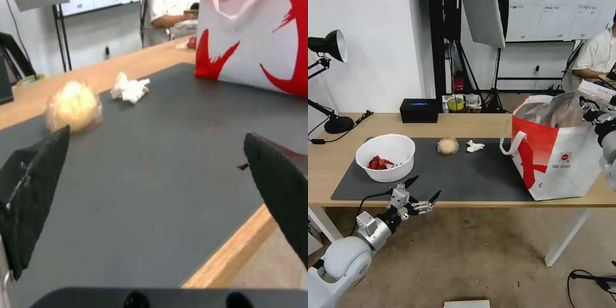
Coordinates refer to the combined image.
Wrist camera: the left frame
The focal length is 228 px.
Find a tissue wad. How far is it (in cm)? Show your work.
Pixel: (129, 88)
Edges: (114, 84), (146, 93)
Size in pixels = sqrt((146 - 114)^2 + (93 - 84)^2) = 33 px
Real size: about 6.5 cm
Depth = focal length * real size / size in pixels = 228 * 6.5 / 33 = 44.9 cm
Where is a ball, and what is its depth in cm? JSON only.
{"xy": [73, 106], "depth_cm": 35.0}
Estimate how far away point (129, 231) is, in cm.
21.4
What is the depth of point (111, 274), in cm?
18.4
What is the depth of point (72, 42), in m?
2.921
